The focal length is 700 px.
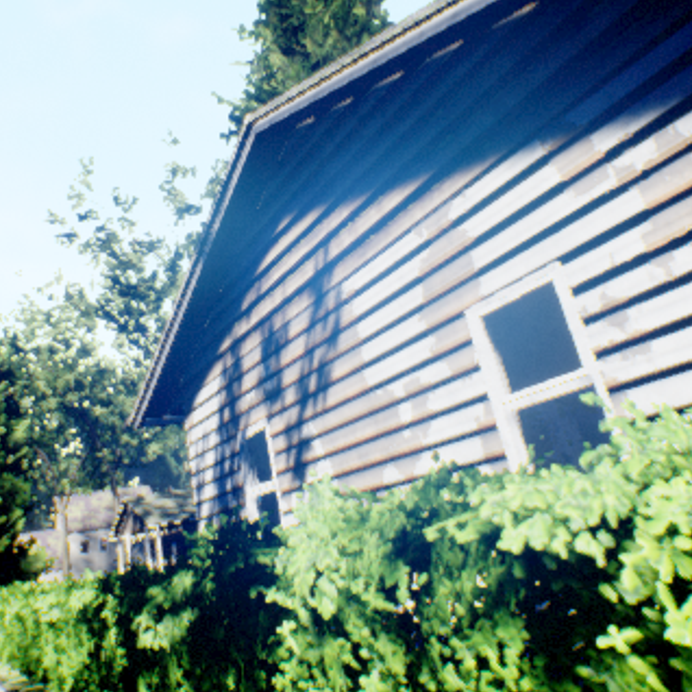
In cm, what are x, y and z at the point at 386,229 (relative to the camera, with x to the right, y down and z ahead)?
(37, -117, 675)

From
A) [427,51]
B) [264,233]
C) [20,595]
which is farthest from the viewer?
[20,595]

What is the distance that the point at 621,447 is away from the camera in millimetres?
2835

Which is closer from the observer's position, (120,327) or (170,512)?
(120,327)

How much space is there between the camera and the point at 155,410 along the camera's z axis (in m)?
12.4

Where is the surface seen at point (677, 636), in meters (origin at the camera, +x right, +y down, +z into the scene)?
(0.93, 0.80, 2.29)

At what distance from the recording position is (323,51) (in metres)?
19.3

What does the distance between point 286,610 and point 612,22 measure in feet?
14.7

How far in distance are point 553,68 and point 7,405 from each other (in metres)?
40.2

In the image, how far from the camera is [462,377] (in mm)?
6007

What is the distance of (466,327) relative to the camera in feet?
19.4

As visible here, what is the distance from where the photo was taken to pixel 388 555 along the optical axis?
385 cm

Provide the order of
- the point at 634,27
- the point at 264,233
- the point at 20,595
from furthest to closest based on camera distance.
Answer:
the point at 20,595 > the point at 264,233 > the point at 634,27

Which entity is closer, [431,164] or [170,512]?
[431,164]

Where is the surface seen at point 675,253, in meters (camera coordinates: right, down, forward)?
(1.94, -0.59, 4.36)

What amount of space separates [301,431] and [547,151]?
4.55m

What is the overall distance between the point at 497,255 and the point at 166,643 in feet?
14.5

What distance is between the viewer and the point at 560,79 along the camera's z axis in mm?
4904

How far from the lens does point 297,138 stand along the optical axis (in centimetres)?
813

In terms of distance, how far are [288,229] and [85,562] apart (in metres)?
79.2

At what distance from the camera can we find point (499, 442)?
5714mm

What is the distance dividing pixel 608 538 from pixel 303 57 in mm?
20125

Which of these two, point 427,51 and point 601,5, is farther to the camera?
point 427,51
